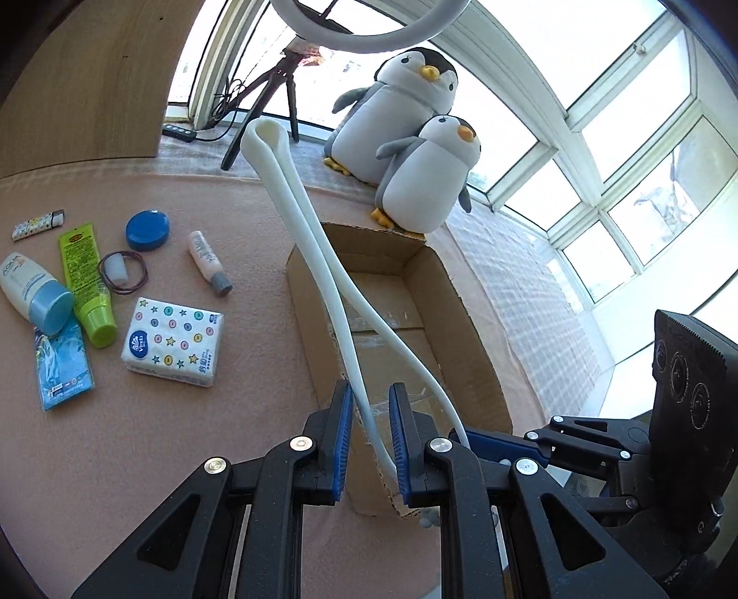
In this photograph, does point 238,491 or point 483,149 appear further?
point 483,149

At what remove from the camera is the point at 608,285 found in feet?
3.69

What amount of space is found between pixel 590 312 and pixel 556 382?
98.4 centimetres

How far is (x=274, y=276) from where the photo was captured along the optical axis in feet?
0.91

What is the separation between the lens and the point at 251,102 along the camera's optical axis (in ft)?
1.29

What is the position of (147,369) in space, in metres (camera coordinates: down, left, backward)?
(0.040, 0.161, -0.156)

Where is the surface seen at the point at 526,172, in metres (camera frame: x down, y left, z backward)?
(-0.471, -0.515, -0.748)

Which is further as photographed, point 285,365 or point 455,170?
point 455,170

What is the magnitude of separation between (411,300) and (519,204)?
0.98m

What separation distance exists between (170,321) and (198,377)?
4.7cm

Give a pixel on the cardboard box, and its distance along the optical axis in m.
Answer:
[466, 322], 0.306 m

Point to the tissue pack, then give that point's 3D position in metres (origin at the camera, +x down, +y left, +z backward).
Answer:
(173, 341), at (0.019, 0.140, -0.166)

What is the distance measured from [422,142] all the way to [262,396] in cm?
39.0

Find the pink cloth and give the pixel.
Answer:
[139, 461]

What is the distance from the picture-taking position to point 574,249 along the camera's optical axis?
1.28m

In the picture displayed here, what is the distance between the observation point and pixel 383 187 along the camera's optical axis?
41.5cm

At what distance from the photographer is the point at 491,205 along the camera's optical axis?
877 millimetres

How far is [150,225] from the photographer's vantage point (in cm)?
21.0

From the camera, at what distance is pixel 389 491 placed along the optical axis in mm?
153

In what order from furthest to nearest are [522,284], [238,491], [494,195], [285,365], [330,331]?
[494,195], [522,284], [285,365], [330,331], [238,491]
